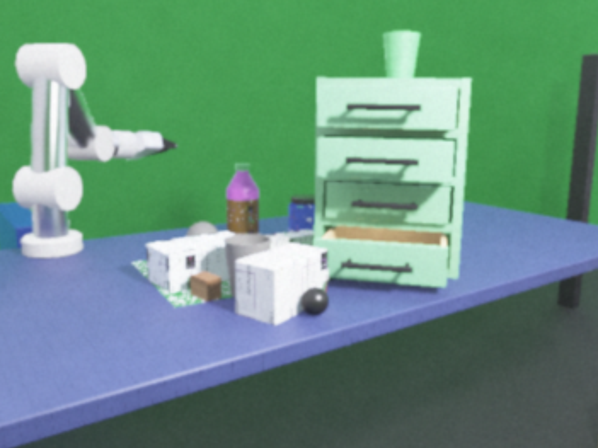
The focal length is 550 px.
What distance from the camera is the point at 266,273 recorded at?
775mm

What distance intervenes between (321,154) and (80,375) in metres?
0.50

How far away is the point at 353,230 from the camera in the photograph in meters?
1.10

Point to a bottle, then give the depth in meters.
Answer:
(242, 203), 1.170 meters

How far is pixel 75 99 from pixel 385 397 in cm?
161.1

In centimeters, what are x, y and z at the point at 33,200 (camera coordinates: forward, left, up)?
(110.7, 52.2, 4.8)

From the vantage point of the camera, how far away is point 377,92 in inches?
34.53

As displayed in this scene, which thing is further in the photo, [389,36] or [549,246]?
[549,246]

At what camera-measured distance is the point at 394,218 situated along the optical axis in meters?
0.99

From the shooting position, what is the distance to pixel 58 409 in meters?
0.57

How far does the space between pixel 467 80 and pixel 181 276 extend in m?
0.59

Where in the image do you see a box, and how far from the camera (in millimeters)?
[278,281], 775 millimeters

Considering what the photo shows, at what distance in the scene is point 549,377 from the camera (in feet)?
7.73

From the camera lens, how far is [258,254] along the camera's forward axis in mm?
841

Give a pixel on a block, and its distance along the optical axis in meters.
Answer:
(205, 287), 0.869 meters

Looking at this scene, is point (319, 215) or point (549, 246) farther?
point (549, 246)

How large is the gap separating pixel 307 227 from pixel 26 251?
1.869 feet

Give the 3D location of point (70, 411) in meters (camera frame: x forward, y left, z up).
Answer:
(0.579, 0.233, -0.191)

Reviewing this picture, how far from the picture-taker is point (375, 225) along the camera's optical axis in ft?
3.33
